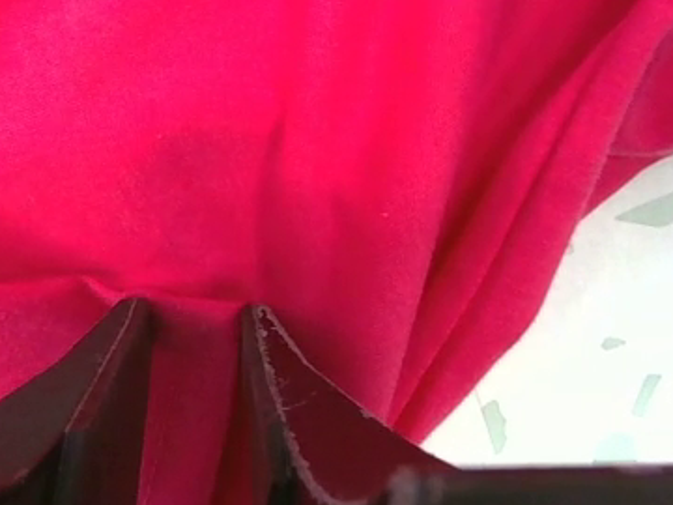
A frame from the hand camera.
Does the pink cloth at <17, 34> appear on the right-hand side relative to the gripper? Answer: no
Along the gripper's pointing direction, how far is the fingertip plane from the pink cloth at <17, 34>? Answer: approx. 0.034 m
